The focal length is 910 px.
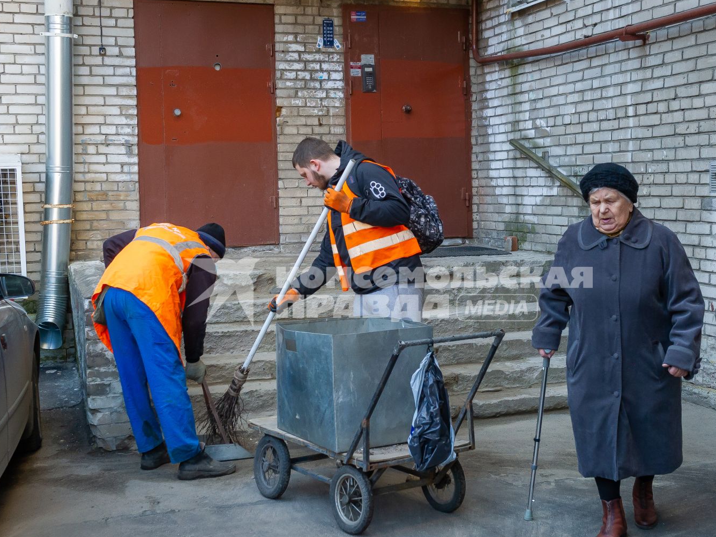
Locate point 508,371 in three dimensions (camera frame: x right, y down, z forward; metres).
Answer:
(1.10, 0.75, 6.54)

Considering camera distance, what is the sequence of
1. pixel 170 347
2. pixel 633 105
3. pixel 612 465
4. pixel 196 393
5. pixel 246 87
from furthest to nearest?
pixel 246 87 > pixel 633 105 > pixel 196 393 > pixel 170 347 > pixel 612 465

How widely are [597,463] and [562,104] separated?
461 centimetres

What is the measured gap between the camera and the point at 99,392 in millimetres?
5570

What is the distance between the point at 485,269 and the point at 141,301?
3.31 m

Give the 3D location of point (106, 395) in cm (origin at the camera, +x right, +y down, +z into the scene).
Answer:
(-153, 78, 557)

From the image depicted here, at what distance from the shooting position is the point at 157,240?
4993 millimetres

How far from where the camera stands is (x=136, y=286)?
189 inches

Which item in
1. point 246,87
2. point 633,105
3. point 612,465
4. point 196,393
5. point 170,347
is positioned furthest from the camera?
point 246,87

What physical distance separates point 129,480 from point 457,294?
118 inches

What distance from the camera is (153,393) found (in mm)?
4892

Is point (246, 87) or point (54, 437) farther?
point (246, 87)

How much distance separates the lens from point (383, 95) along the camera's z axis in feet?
29.0

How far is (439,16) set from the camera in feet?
29.6

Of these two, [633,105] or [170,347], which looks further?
[633,105]

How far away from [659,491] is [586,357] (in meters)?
1.20

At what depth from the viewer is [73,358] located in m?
8.09

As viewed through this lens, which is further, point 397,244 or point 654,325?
point 397,244

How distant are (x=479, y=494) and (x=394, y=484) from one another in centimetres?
55

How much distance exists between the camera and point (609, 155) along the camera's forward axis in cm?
726

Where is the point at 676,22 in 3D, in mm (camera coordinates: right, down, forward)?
(2245, -1734, 6376)

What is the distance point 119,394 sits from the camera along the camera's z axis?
5.59 metres

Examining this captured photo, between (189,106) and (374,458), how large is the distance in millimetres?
5023
